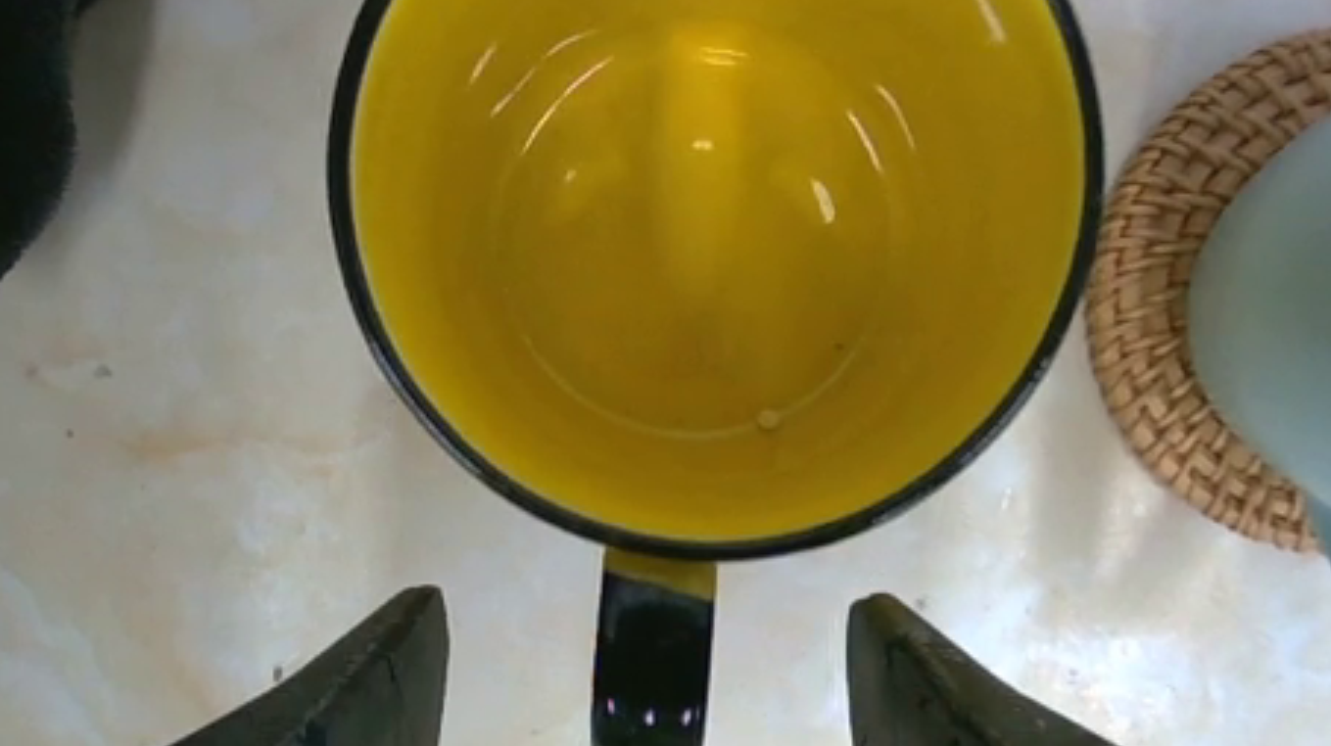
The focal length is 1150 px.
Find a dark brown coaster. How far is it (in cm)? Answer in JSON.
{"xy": [1267, 95], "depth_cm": 21.3}
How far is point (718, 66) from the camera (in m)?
0.194
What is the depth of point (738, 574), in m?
0.229
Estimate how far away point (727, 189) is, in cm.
20.5
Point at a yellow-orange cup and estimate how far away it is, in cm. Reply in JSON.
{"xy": [721, 136], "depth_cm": 20.2}
